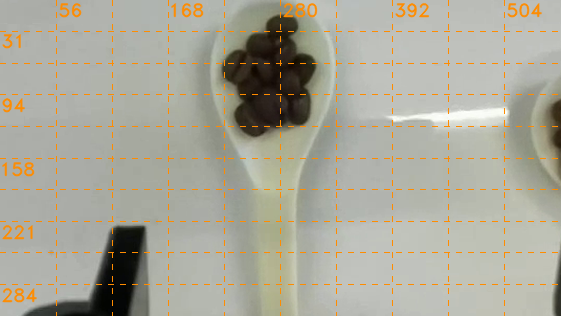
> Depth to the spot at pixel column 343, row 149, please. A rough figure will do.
9 inches
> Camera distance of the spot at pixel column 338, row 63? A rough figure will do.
9 inches
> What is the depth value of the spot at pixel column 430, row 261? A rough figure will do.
10 inches
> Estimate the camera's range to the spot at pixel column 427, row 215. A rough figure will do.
10 inches
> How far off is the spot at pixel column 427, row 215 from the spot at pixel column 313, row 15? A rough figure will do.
3 inches
